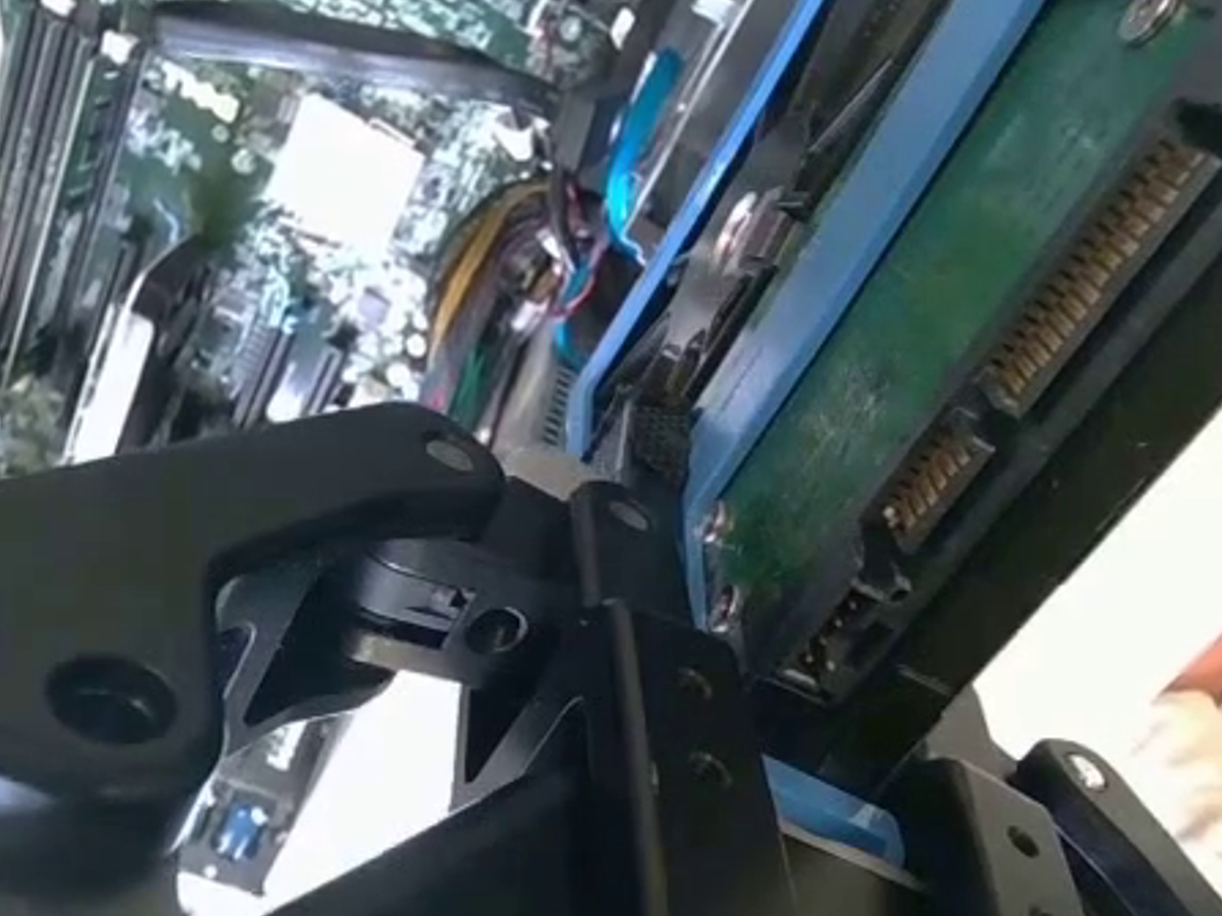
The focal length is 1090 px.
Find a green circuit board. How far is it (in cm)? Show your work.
Position in the image: (1062, 116)
Edges: (742, 601), (1118, 36)
Apparent size = √((1118 − 742)² + (601 − 36)²) = 679 px
Physical size ≈ 6.3 cm
Depth = focal length × physical size ÷ apparent size = 1090 × 6.3 ÷ 679 = 10.1 cm
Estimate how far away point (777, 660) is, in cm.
10.7
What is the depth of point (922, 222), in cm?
10.9
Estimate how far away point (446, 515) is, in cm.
10.1
